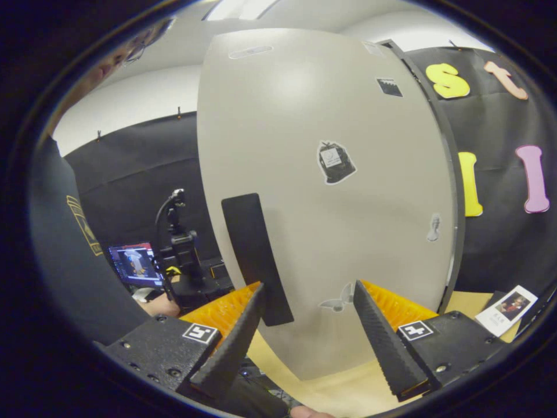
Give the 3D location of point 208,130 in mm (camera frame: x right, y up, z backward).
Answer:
(-70, 83, -154)

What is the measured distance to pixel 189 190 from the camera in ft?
3.403

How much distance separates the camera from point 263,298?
0.466 ft

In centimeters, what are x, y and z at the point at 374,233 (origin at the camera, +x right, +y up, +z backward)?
(10.1, -3.0, -17.7)

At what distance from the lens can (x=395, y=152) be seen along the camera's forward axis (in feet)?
0.572

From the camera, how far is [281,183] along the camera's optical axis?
164 mm

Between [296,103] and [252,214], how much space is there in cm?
13.2

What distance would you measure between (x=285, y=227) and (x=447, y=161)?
273 millimetres

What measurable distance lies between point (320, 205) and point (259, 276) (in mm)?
91

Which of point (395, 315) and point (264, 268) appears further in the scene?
point (264, 268)

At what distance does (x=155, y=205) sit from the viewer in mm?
967

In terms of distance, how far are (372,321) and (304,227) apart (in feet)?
0.357

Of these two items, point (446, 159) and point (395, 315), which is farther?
point (446, 159)

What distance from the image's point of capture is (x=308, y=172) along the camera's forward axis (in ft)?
0.545

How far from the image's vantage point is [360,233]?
0.175 m

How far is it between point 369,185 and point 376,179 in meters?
0.013

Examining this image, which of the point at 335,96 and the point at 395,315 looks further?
the point at 335,96

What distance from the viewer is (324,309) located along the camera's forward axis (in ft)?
0.575

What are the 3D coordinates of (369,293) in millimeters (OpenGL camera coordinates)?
(66, -73, -114)

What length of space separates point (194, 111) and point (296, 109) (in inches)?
45.41

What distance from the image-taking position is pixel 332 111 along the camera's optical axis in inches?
6.46
